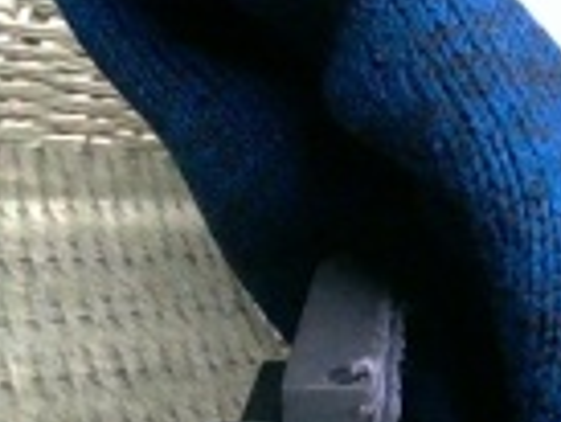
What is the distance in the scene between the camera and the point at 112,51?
0.11 metres

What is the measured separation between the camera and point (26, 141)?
393mm

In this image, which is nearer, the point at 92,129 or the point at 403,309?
the point at 403,309

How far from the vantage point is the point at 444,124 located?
8.1 centimetres

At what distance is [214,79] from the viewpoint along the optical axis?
0.358 feet

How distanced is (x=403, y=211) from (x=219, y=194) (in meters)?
0.02

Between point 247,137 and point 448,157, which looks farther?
point 247,137

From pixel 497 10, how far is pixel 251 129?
3.4 cm

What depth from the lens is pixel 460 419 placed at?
91 mm

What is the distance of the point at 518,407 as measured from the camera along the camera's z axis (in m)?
0.08

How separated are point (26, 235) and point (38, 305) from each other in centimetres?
3.3

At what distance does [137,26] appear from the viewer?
11.1 centimetres

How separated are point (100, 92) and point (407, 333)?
30.8 centimetres

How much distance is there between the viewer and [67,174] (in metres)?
0.39

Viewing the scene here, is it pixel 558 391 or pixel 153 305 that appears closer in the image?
pixel 558 391

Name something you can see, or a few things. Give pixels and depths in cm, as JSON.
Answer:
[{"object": "sweater", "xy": [530, 178], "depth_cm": 8.0}]

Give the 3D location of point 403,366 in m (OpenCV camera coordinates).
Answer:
(0.013, 0.016, 0.092)

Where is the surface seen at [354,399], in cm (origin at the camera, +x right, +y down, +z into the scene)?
(0.6, 1.6, 7.6)
